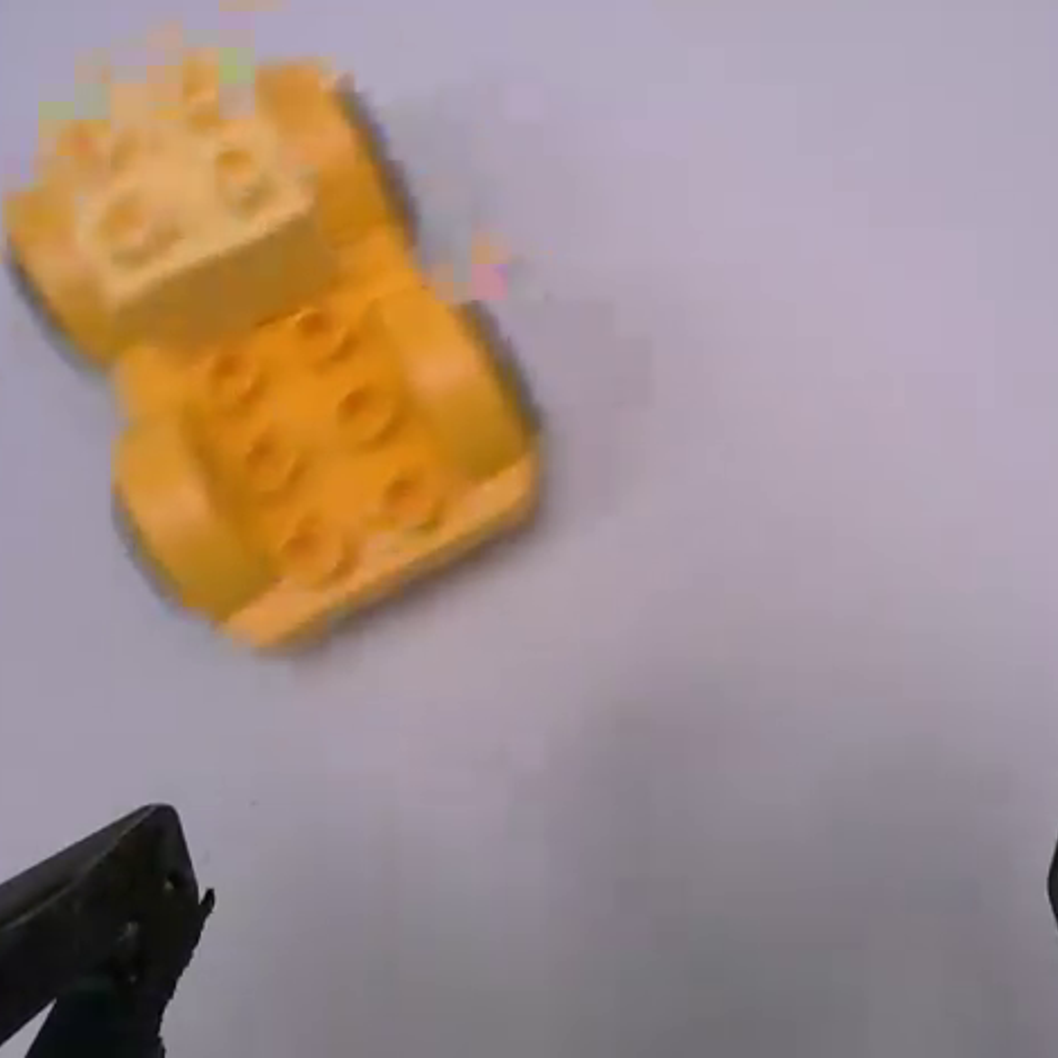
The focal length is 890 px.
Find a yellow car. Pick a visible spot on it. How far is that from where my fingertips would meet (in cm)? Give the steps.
Where the fingertips would meet: pixel (625, 851), depth ≈ 9.5 cm
Yellow car: pixel (332, 436), depth ≈ 13.4 cm
Ahead = object depth − fingertip depth = 13.4 − 9.5 = 3.9 cm
Right of the fingertips ≈ -4.4 cm
Down from the fingertips ≈ -4.9 cm
Total distance = √(ahead² + right² + down²) = √(3.9² + (-4.4)² + (-4.9)²) = 7.7 cm
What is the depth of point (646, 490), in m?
0.15
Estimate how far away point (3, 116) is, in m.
0.18
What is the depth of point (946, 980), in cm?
13.2
